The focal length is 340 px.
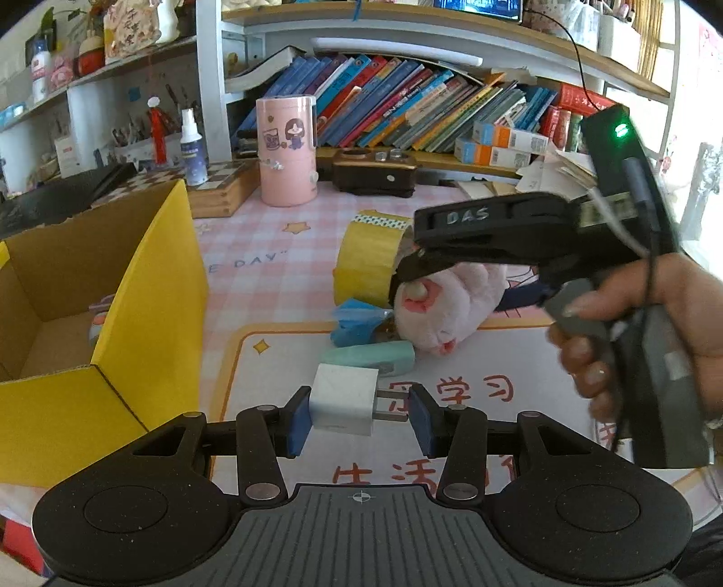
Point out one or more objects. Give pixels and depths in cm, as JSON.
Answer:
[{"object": "dark box", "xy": [375, 174], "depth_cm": 49.1}, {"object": "mint green case", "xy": [375, 357], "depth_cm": 23.2}, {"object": "white charger plug", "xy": [344, 400], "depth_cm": 12.9}, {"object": "blue packet", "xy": [357, 319], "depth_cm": 23.8}, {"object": "open yellow cardboard box", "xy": [149, 307], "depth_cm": 15.8}, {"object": "yellow tape roll", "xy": [368, 255], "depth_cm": 24.3}]

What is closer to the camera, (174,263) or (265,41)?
(174,263)

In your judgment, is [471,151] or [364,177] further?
[471,151]

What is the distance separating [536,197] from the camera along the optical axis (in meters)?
0.142

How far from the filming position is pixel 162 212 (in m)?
0.193

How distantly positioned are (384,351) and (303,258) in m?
0.179

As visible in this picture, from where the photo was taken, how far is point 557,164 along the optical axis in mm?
500

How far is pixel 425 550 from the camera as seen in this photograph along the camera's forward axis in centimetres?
4.4

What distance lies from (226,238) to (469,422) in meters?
0.396

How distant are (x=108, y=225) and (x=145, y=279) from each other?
0.508 ft

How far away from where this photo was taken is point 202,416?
0.090m

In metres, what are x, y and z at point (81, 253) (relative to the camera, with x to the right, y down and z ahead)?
(-0.278, -0.057, 0.241)

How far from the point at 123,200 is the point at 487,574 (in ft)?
1.097

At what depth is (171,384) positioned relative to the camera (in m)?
0.173

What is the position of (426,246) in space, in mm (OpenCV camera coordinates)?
(35, -35, 182)

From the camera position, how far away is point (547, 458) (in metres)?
0.065

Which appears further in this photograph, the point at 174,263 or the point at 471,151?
the point at 471,151

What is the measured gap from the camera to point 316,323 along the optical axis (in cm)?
29.0
